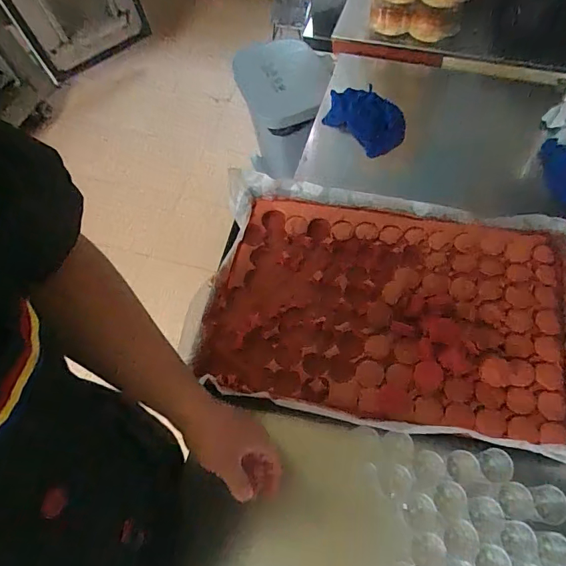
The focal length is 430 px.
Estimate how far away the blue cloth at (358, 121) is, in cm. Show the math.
Edge pixels: (330, 91), (401, 143)
Physical size: about 19.3 cm
Size in pixels = sqrt((401 - 330)^2 + (143 - 91)^2) = 88 px
Depth = focal length * physical size / size in pixels = 430 * 19.3 / 88 = 94.3 cm
